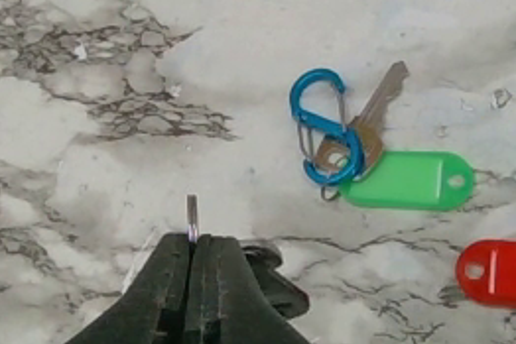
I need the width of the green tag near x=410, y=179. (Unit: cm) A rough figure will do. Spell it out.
two centimetres
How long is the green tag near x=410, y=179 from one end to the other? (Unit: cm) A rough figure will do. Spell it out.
four centimetres
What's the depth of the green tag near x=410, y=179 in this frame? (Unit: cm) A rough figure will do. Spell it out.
twenty-eight centimetres
